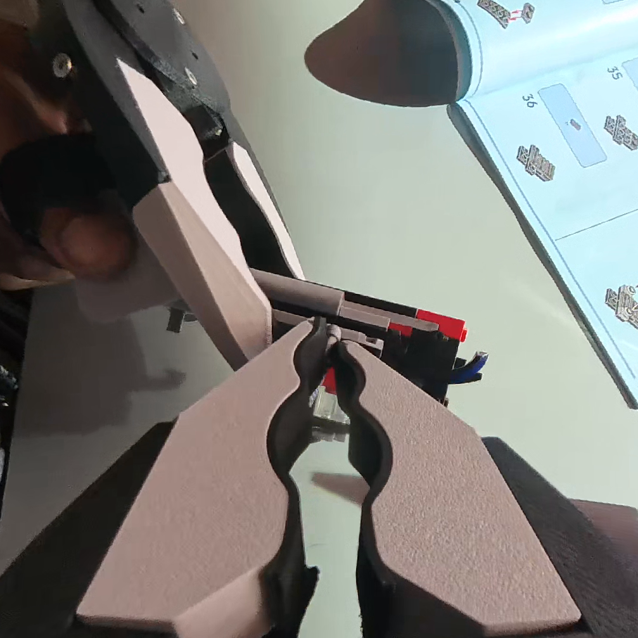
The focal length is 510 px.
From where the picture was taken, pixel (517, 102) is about 31.0 cm away.
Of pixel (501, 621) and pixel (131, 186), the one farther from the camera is pixel (131, 186).
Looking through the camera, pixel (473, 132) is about 30.2 cm away.
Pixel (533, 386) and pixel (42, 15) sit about 22.9 cm from each other.
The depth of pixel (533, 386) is 24.2 cm.
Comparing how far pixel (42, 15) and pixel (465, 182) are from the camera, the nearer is pixel (42, 15).
